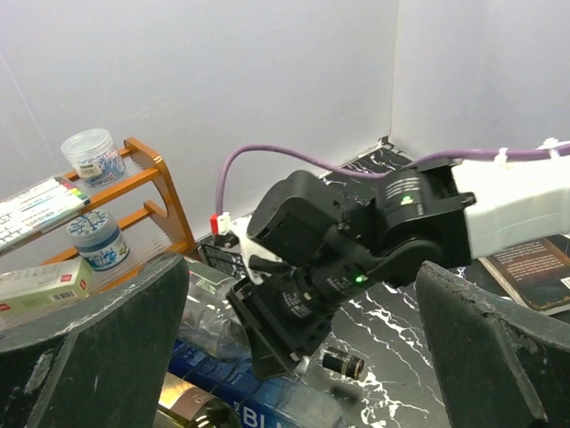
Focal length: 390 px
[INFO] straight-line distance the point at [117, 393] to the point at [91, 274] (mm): 528
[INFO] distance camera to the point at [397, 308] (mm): 641
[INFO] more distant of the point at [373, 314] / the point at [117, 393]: point at [373, 314]
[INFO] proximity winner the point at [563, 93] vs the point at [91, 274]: point at [91, 274]
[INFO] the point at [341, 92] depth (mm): 919
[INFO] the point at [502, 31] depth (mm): 697
